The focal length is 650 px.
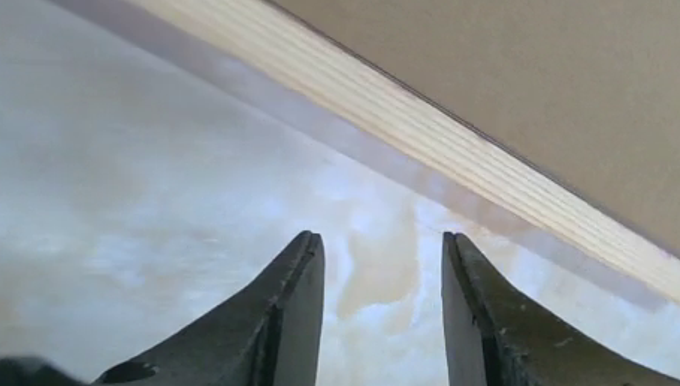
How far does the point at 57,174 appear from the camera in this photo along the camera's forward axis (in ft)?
0.55

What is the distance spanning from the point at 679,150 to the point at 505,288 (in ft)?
0.57

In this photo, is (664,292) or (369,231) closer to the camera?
(369,231)

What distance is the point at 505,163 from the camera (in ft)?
0.71

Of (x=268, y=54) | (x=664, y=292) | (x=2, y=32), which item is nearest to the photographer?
(x=2, y=32)

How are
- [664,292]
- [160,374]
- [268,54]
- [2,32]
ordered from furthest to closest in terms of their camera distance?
[664,292]
[268,54]
[2,32]
[160,374]

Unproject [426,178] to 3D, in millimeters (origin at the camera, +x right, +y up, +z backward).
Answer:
(28, 5, -208)

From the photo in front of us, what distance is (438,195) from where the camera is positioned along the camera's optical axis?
0.695 feet

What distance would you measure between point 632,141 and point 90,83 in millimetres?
186

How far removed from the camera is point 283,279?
11.7 centimetres

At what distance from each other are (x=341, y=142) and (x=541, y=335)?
0.373ft

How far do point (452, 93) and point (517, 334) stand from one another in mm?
123

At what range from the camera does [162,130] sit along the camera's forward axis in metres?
0.17

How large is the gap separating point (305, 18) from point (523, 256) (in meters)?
0.12

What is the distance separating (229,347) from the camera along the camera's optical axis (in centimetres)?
8.7

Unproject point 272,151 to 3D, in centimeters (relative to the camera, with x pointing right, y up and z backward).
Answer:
(-1.9, 1.2, -18.6)

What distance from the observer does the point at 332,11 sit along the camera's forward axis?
17.8 centimetres

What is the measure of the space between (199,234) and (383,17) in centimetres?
8.1

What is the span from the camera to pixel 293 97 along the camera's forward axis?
183 millimetres

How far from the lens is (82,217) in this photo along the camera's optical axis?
17.3cm

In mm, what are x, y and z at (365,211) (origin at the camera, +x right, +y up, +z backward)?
(8, -6, -203)

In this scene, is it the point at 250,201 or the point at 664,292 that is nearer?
the point at 250,201

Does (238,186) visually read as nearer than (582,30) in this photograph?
Yes
